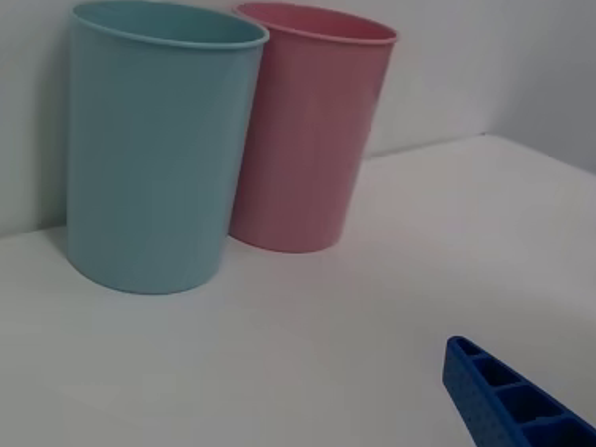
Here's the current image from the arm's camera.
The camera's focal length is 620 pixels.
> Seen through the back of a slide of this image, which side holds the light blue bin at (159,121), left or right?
right
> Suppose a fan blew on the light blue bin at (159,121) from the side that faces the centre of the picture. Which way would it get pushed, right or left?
left
